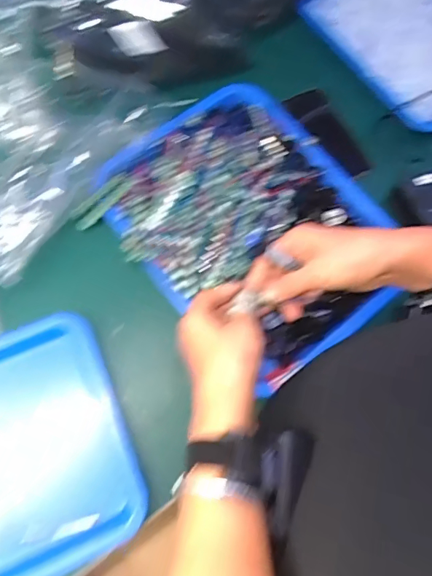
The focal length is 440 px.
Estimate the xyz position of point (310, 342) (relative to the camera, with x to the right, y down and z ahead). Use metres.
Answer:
(0.118, 0.067, 0.583)

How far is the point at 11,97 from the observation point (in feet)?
1.824

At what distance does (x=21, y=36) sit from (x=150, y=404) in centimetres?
60.5

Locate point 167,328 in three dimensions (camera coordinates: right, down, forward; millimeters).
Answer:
(-69, 56, 630)

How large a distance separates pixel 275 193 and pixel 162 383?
0.296 meters

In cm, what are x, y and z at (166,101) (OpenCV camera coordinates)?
(-7.7, -28.9, 65.7)

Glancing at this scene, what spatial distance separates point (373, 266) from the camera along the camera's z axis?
1.290 feet

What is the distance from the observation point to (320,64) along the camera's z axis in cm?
68.5

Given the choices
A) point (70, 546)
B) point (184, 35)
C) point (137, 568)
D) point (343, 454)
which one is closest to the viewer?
point (343, 454)

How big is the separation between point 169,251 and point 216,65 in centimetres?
37.1

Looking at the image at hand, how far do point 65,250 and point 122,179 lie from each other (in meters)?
0.124

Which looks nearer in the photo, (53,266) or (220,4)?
(53,266)

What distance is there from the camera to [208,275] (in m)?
0.545

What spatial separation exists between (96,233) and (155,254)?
110mm

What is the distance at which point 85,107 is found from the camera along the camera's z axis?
1.959 feet

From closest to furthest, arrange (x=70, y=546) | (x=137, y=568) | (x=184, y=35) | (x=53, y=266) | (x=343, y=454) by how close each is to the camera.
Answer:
(x=343, y=454), (x=70, y=546), (x=53, y=266), (x=184, y=35), (x=137, y=568)

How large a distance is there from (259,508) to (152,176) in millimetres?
411

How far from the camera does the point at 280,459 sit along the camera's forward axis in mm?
348

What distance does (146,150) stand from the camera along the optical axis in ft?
1.981

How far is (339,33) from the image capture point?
67.7 centimetres

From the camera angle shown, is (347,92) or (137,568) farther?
(137,568)

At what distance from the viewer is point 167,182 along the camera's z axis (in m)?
0.543

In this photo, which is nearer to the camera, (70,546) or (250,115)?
(70,546)
